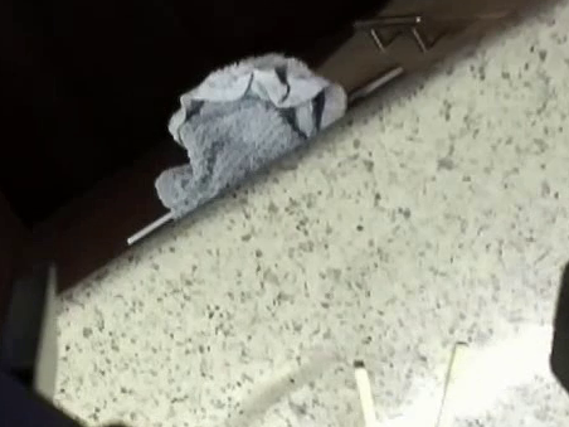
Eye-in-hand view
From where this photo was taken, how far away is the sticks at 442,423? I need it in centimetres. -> 53.6 cm
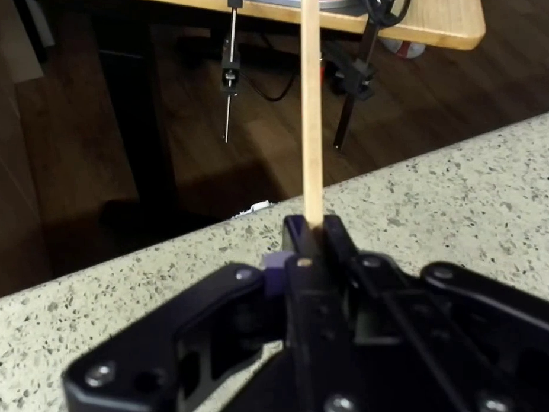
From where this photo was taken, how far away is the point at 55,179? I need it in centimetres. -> 125.9 cm
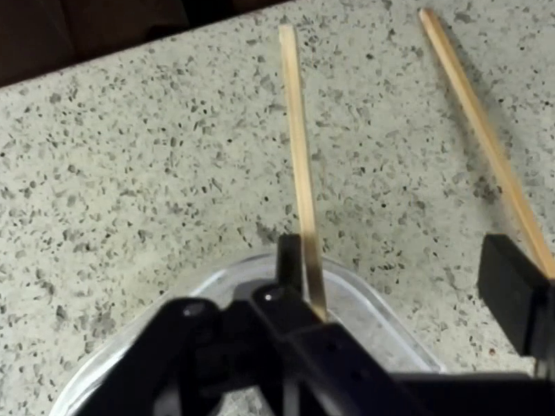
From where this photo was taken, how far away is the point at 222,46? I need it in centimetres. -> 26.6 cm
